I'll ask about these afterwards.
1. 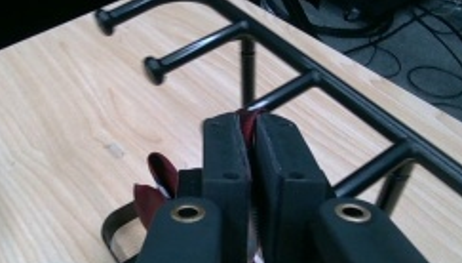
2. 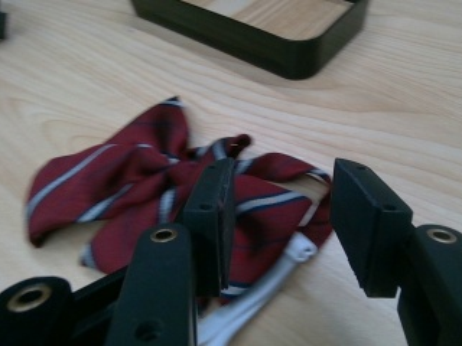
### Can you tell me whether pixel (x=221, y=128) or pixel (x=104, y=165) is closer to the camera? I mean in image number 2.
Should be pixel (x=104, y=165).

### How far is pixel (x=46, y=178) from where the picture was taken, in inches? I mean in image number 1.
14.2 inches or so.

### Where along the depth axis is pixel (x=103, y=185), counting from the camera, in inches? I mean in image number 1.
Pixel (x=103, y=185) sits about 14.0 inches away.

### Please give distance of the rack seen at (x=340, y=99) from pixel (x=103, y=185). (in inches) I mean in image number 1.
It comes to 10.2 inches.

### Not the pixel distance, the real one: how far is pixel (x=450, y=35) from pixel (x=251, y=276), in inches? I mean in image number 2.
Estimated: 9.0 inches.

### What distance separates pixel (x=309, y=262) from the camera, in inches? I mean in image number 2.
I'd say 5.5 inches.

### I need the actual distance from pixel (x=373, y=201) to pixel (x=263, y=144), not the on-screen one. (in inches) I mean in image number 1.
approx 11.1 inches

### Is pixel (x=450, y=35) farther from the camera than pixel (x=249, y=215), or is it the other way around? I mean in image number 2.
The farther one is pixel (x=450, y=35).

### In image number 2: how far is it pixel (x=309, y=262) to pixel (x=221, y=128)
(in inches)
Somewhere around 3.9 inches.

